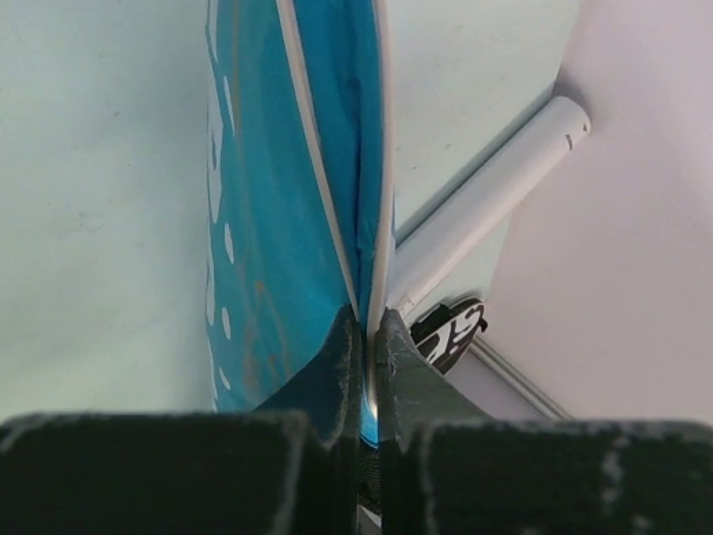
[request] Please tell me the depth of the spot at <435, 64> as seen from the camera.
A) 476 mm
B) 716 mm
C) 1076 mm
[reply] A)
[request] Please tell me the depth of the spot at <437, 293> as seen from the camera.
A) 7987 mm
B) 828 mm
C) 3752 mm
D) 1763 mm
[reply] B)
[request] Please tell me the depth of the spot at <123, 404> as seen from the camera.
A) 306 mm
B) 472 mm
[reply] B)
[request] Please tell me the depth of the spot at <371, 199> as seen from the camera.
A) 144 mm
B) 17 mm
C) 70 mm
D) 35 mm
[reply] A)
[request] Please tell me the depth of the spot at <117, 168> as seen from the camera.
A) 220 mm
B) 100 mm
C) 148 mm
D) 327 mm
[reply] D)
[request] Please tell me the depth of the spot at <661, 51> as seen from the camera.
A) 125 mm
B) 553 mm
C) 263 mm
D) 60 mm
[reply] B)
